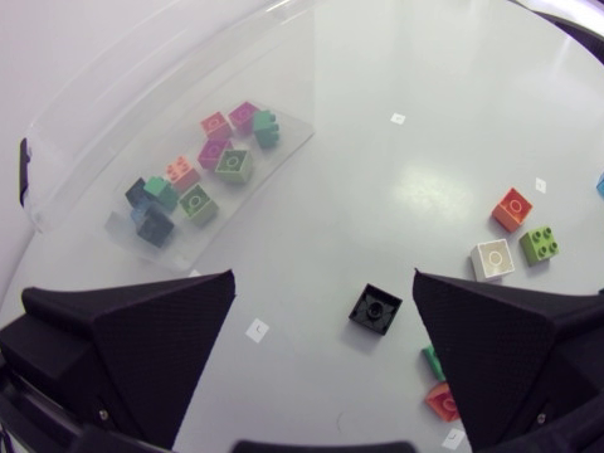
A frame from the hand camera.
[request] Estimate the real-world distance between the black brick @ (375, 308) and the spot at pixel (354, 279).
[reply] 3.6 centimetres
[request] how far away is the spot at pixel (247, 174) from the spot at pixel (388, 159)
[reply] 15.0 centimetres
[request] So how far away from us is the spot at pixel (287, 152) in this picture?
[reply] 30.6 centimetres
[request] Quick one: depth of the spot at pixel (388, 159)?
[reply] 29.2 centimetres
[request] does the black brick @ (375, 308) exceed 30 centimetres in distance from the camera
[reply] no
[request] Give me the direct distance from the spot at pixel (185, 78) to the spot at pixel (380, 257).
[reply] 20.9 centimetres
